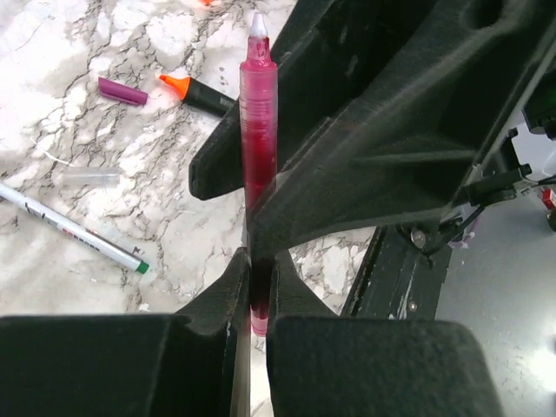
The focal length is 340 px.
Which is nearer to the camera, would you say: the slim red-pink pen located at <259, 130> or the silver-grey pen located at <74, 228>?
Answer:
slim red-pink pen
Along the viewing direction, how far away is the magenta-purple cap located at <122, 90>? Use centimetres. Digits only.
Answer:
30.3
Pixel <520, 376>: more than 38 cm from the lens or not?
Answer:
yes
